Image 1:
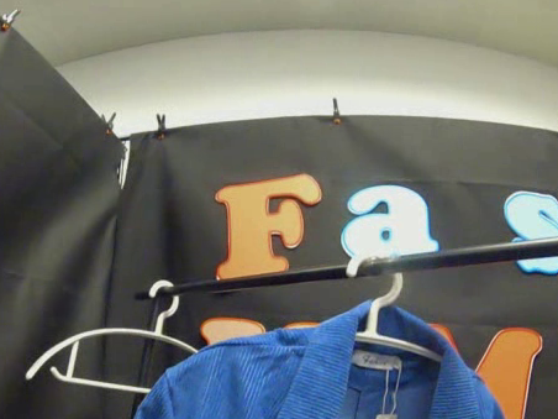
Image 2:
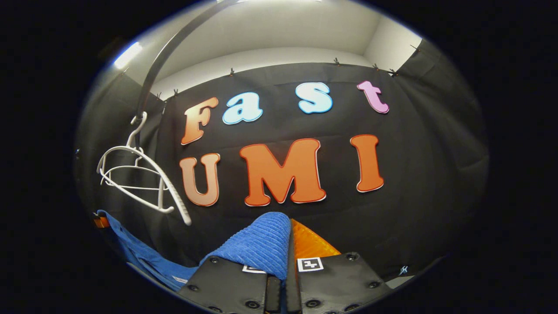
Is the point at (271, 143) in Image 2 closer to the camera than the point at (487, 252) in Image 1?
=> no
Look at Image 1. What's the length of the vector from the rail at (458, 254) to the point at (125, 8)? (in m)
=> 2.270 meters
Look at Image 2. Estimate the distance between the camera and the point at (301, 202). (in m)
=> 0.541 meters
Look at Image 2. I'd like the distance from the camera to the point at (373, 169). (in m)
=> 0.521 meters
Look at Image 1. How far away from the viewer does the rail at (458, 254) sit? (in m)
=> 0.339 meters
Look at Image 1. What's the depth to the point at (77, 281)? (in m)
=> 0.855 meters
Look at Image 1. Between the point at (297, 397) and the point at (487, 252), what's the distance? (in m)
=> 0.221 meters
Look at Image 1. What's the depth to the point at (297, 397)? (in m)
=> 0.286 meters
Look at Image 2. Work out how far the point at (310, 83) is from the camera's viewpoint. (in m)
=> 0.651 meters
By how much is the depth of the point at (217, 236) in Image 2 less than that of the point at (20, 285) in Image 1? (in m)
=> 0.100 meters
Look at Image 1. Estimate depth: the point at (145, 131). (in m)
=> 1.260 meters
